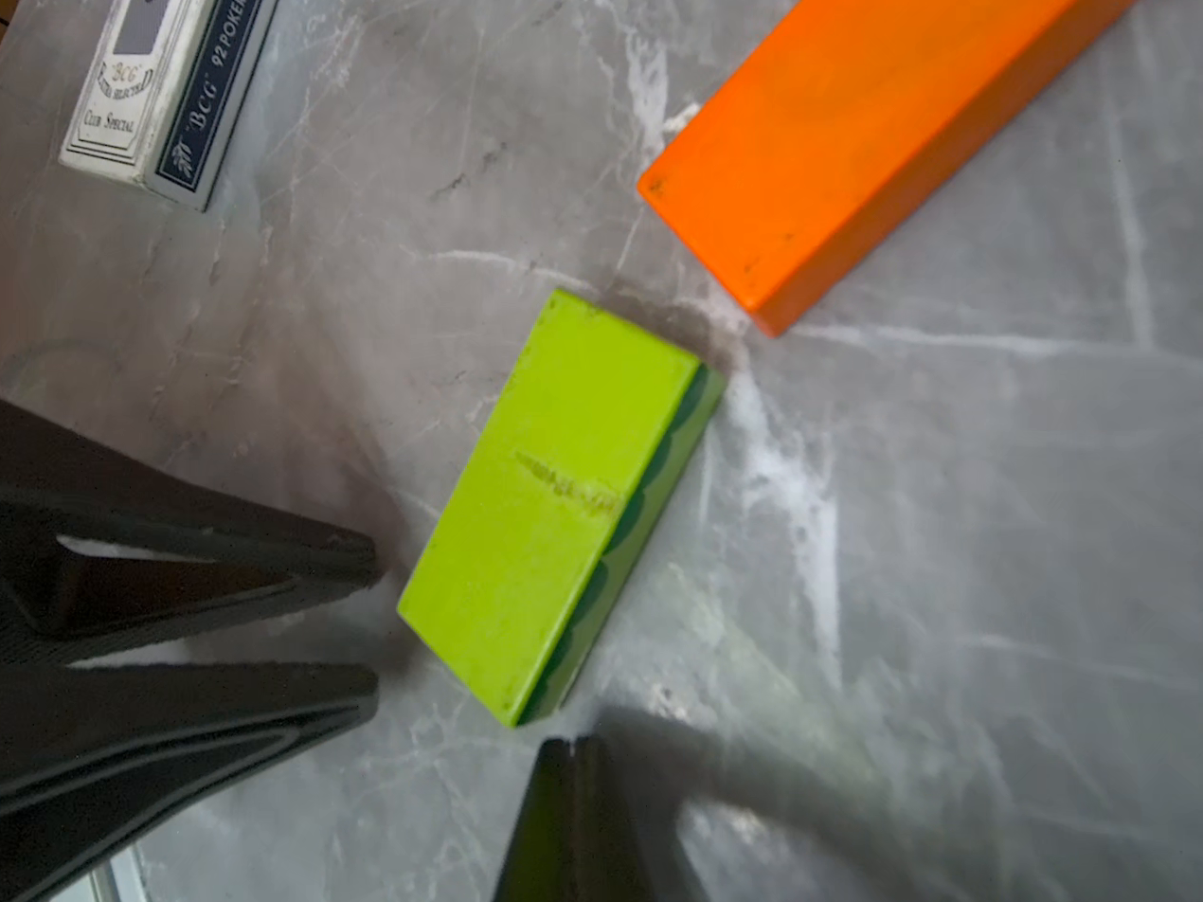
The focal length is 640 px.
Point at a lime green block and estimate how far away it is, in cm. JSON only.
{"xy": [607, 401], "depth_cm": 9.4}
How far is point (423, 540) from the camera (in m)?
0.125
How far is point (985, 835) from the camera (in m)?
0.074
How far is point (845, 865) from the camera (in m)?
0.080
